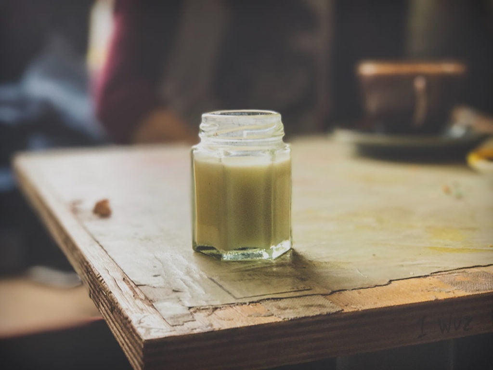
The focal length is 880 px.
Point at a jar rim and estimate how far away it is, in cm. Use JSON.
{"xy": [240, 113], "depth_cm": 41.9}
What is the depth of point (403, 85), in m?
0.71
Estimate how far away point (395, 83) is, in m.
0.71
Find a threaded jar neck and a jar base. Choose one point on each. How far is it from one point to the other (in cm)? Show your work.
Threaded jar neck: at (242, 127), depth ≈ 40.7 cm
Jar base: at (245, 252), depth ≈ 40.7 cm
Gap in the image plane ≈ 5.8 cm
Depth gap = 40.7 - 40.7 = 0.0 cm
Straight-line distance = √(gap in the image plane² + depth gap²) = √(5.8² + 0.0²) = 5.8 cm
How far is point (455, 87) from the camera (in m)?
0.72
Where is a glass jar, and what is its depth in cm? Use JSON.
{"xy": [240, 185], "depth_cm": 40.4}
